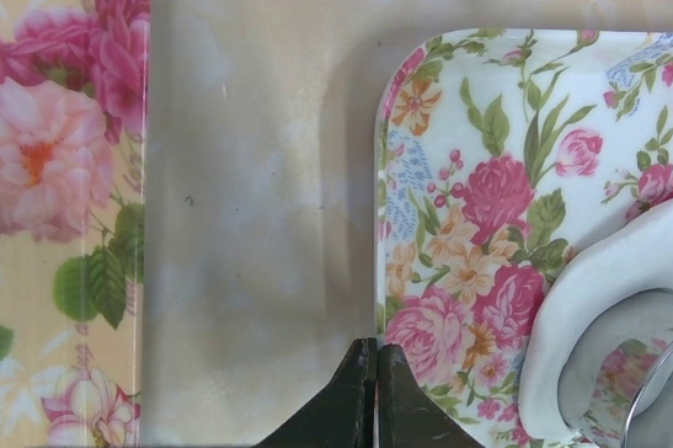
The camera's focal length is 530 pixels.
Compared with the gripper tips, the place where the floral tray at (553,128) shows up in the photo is higher.
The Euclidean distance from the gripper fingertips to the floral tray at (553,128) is 8.8 cm.
